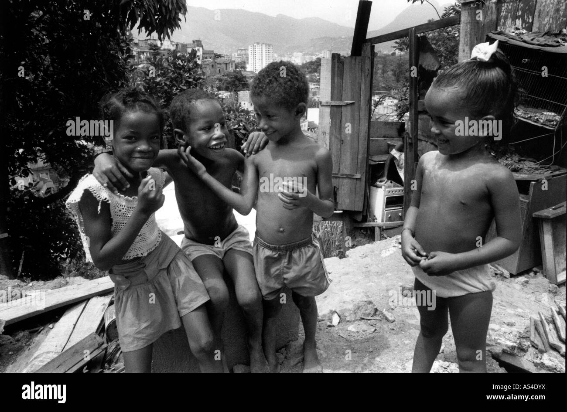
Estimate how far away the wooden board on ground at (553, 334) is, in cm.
289.8
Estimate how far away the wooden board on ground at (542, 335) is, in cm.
298.4
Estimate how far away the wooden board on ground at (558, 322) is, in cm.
299.8
